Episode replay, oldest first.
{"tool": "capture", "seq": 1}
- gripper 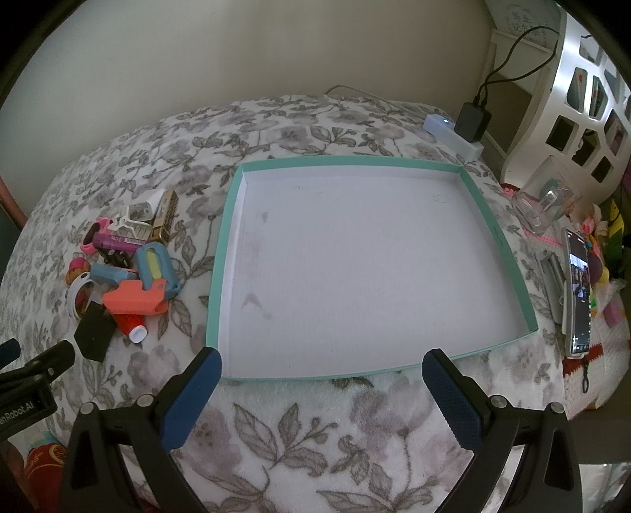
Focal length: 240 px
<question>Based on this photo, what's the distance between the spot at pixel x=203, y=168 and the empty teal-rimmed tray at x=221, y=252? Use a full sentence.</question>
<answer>Measured point to point, the spot at pixel x=203, y=168 and the empty teal-rimmed tray at x=221, y=252 are 18.8 centimetres apart.</answer>
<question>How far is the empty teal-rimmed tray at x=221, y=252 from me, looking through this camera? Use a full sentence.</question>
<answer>The scene depth at the empty teal-rimmed tray at x=221, y=252 is 19.6 centimetres.</answer>
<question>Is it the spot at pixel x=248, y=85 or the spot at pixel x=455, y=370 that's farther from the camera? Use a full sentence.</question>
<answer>Seen from the camera, of the spot at pixel x=248, y=85 and the spot at pixel x=455, y=370 the further one is the spot at pixel x=248, y=85.</answer>
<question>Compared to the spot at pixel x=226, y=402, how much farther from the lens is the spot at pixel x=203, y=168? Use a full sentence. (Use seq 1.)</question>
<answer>Relative to the spot at pixel x=226, y=402, the spot at pixel x=203, y=168 is further back by 13.1 centimetres.</answer>
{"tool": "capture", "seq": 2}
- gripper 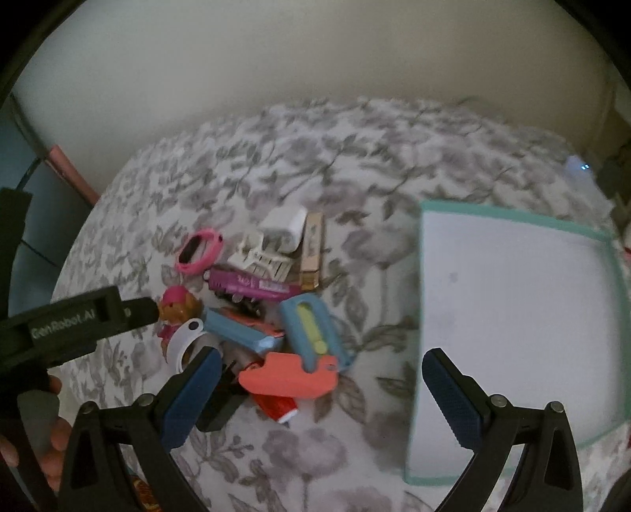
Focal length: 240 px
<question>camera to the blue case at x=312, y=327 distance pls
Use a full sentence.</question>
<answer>The scene depth at the blue case at x=312, y=327 is 18.4 centimetres.</answer>
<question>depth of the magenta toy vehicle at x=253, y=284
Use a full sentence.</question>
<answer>From the viewpoint of this photo, the magenta toy vehicle at x=253, y=284 is 19.4 centimetres away.</answer>
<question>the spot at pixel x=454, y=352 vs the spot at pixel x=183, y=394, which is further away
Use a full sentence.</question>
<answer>Comparing the spot at pixel x=183, y=394 and the spot at pixel x=454, y=352, the more distant object is the spot at pixel x=454, y=352.</answer>
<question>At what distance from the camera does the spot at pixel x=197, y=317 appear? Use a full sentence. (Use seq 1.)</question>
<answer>The range from the camera to the spot at pixel x=197, y=317 is 19.8 centimetres.</answer>
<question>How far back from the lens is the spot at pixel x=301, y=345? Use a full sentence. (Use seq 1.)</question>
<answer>The camera is separated from the spot at pixel x=301, y=345 by 18.6 centimetres.</answer>
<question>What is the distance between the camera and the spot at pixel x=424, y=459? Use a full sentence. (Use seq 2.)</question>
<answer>From where the picture was taken, the spot at pixel x=424, y=459 is about 13.2 centimetres away.</answer>
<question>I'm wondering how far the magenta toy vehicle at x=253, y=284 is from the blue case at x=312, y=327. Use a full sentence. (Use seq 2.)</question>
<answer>The direct distance between the blue case at x=312, y=327 and the magenta toy vehicle at x=253, y=284 works out to 6.0 centimetres.</answer>
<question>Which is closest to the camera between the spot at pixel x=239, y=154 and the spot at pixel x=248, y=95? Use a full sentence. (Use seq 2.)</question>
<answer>For the spot at pixel x=239, y=154 versus the spot at pixel x=248, y=95, closer to the camera is the spot at pixel x=239, y=154.</answer>
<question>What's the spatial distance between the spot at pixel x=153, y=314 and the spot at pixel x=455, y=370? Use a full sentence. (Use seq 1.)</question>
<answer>distance from the spot at pixel x=153, y=314 to the spot at pixel x=455, y=370 is roughly 23.1 centimetres</answer>
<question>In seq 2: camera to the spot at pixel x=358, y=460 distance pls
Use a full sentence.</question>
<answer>The spot at pixel x=358, y=460 lies at roughly 14.5 centimetres from the camera.</answer>
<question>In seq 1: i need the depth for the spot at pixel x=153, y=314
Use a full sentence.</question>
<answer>The estimated depth of the spot at pixel x=153, y=314 from the camera is 18.4 centimetres.</answer>
